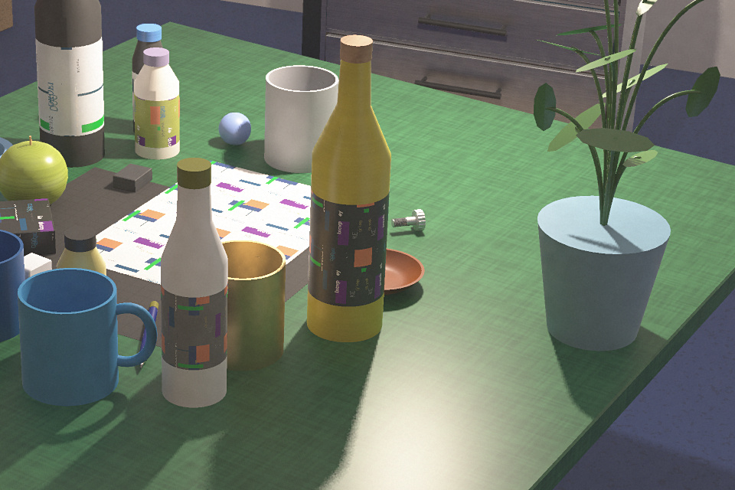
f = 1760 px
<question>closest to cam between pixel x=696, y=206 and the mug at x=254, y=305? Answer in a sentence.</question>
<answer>The mug at x=254, y=305 is the nearer one.</answer>
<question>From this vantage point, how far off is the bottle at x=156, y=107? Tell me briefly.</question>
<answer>About 6.8 feet from the camera.</answer>
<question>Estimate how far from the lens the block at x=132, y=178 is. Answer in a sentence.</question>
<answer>Its depth is about 6.6 feet.</answer>
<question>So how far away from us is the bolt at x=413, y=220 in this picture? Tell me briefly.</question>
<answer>Maybe 6.4 feet.</answer>
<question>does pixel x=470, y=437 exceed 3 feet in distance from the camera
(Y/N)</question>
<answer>Y</answer>
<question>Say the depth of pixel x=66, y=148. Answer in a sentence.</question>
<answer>Pixel x=66, y=148 sits about 6.8 feet away.</answer>
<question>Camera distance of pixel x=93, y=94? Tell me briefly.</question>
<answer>6.7 feet or so.</answer>
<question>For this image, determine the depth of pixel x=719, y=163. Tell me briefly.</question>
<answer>About 7.1 feet.</answer>
